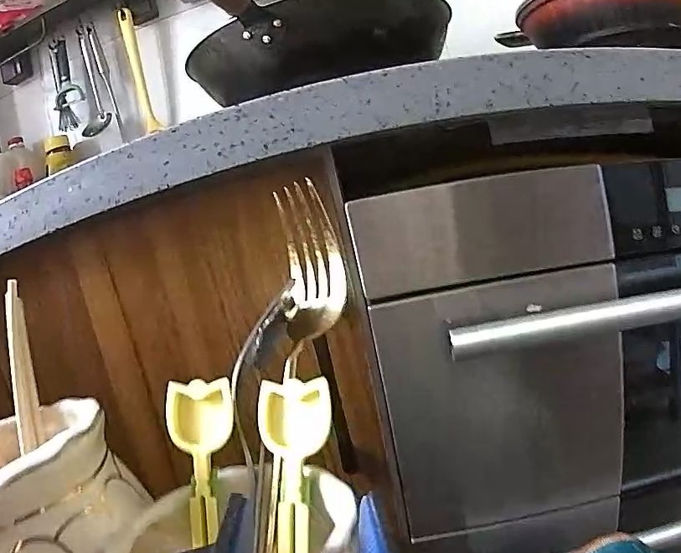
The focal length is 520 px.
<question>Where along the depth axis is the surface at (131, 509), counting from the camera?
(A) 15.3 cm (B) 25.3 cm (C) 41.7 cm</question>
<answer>(A)</answer>
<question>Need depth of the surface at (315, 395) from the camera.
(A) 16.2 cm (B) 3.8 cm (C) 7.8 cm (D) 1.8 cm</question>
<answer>(A)</answer>
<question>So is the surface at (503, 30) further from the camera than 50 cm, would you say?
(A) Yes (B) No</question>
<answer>(A)</answer>
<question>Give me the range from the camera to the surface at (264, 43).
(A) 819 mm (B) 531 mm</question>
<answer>(B)</answer>
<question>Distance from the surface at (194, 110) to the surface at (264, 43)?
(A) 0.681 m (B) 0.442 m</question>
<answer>(B)</answer>
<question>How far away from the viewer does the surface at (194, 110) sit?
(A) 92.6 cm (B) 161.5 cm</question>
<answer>(A)</answer>
